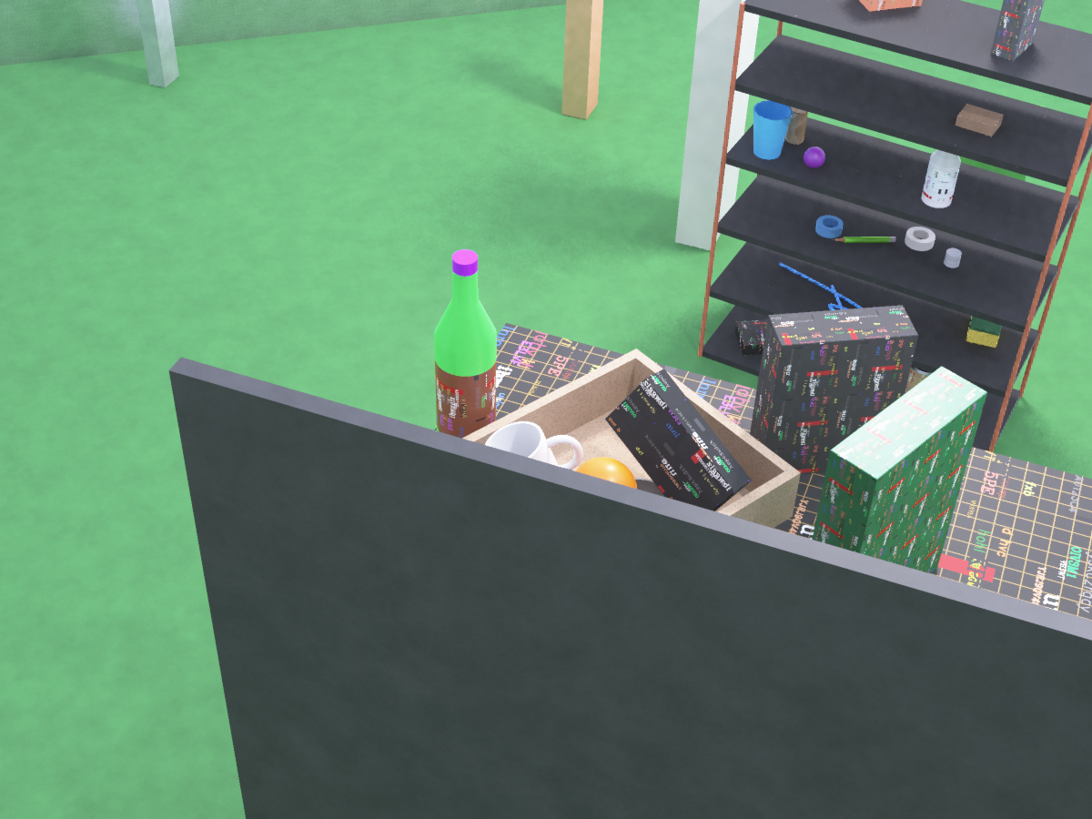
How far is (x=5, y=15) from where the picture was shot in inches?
158.09

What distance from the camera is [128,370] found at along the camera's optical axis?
3.19m

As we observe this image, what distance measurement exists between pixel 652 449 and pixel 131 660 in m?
1.16

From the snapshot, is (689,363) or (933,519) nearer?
(933,519)

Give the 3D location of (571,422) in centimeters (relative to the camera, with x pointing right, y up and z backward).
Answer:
(3.3, -1.7, -203.6)

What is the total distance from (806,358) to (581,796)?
2.044 ft

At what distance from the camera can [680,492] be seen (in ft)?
6.22

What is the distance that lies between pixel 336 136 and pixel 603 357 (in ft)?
6.29

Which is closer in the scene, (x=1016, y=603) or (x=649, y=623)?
(x=1016, y=603)

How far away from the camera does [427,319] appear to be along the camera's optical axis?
10.967 ft

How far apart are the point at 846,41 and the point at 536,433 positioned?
9.119 ft

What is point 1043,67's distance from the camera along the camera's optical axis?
260.3 centimetres

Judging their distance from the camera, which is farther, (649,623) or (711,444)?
(711,444)

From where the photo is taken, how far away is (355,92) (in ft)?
13.28

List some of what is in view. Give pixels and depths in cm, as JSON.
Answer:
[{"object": "bottle", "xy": [465, 356], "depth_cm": 187.7}]

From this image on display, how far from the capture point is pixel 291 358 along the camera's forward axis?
3.23 meters

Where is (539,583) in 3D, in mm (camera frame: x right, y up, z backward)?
(-6, -151, -1353)

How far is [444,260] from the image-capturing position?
3.50 meters
